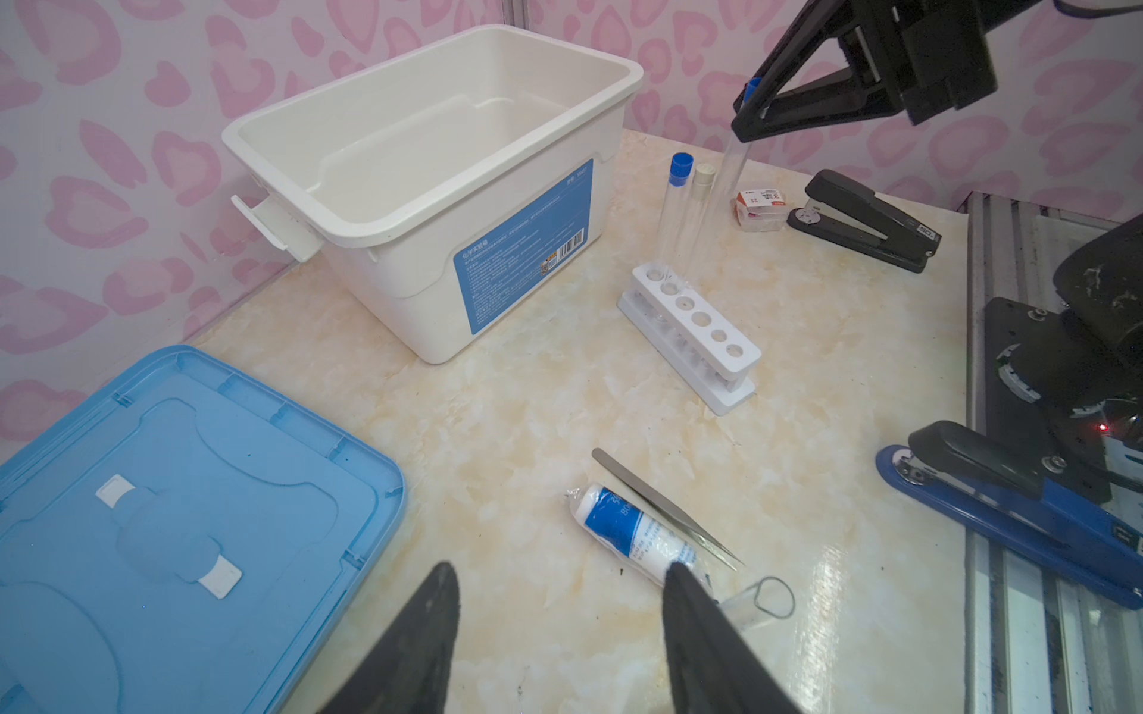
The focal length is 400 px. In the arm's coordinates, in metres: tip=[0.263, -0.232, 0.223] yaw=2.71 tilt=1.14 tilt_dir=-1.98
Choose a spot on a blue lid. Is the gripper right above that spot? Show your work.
Blue lid: at (200, 516)
Going straight down, the gripper lands at: (566, 659)
Error right in the image: about -0.292 m
Error up in the image: about 0.090 m
Image right, in the arm's axes = (cos(yaw), sin(yaw)) = (cos(2.71), sin(2.71)) = (-0.908, 0.418)
Image up, in the arm's axes = (-sin(yaw), cos(yaw)) = (-0.418, -0.908)
Move = error right * image right + error up * image up = -0.292 * (-0.908, 0.418) + 0.090 * (-0.418, -0.908) = (0.228, -0.204) m
Target = tip + move = (0.263, -0.232) + (0.228, -0.204) = (0.491, -0.436) m
Distance to move = sqrt(0.228^2 + (-0.204)^2) = 0.306 m
Lined up (within 0.02 m)? 0.306 >= 0.02, so no
